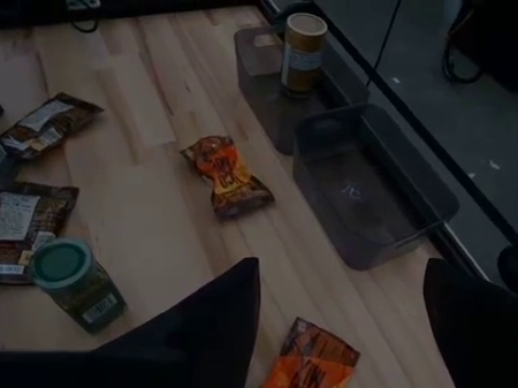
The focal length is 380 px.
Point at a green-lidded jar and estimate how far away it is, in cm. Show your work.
Location: (67, 272)
Endpoints: (57, 303), (97, 263)
Span in the image = √((97 - 57)² + (303 - 263)²) = 57 px
True span ≈ 4.3 cm
Depth = focal length · true span / span in the image = 380 · 4.3 / 57 = 28.7 cm
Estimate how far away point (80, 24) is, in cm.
61.8
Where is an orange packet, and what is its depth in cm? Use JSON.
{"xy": [304, 387], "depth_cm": 36.0}
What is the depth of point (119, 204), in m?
0.447
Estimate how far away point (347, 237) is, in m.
0.433
